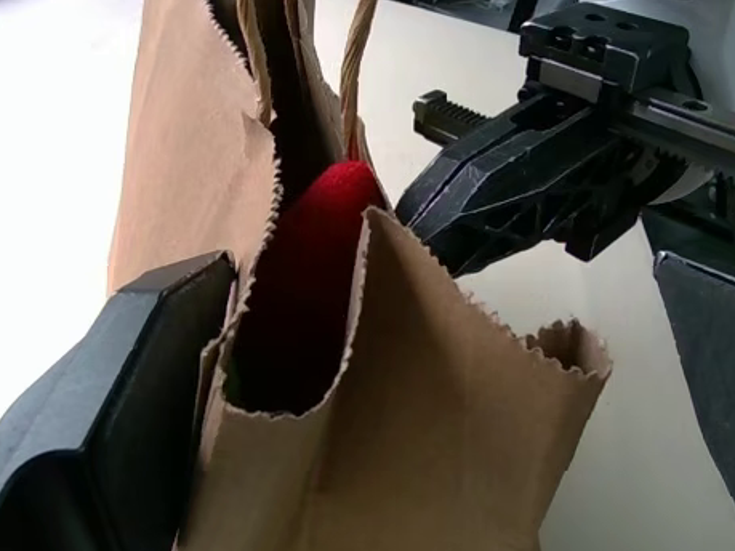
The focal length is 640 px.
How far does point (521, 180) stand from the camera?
13.1 centimetres

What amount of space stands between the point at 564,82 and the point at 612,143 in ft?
0.065

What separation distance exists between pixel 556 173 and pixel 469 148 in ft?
0.065

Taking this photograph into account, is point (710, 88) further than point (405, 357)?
Yes

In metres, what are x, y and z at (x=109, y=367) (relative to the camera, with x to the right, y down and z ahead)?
(-0.027, 0.009, 0.067)

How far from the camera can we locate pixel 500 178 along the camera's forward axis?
0.128 meters

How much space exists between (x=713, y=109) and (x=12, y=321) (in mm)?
238

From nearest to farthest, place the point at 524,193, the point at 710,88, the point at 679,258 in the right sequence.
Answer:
1. the point at 679,258
2. the point at 524,193
3. the point at 710,88

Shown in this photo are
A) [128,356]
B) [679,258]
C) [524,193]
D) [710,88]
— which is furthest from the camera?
[710,88]

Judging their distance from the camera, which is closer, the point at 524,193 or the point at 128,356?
the point at 128,356

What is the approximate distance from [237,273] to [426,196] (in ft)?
0.165

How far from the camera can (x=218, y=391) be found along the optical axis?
0.073 metres

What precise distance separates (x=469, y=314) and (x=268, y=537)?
0.040 meters

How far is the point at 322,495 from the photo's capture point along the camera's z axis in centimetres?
9.0

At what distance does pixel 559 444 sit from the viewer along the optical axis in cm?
7.8

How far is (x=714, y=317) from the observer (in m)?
0.084

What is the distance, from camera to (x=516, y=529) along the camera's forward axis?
9.1 centimetres

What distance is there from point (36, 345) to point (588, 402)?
0.698 ft

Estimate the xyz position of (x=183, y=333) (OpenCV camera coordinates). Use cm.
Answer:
(-2.2, 0.7, 7.9)

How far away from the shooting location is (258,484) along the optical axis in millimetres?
75

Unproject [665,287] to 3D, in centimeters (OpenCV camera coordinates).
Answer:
(4.8, 0.2, 10.0)

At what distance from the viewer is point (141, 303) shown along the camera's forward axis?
0.250 feet

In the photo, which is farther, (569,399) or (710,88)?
(710,88)
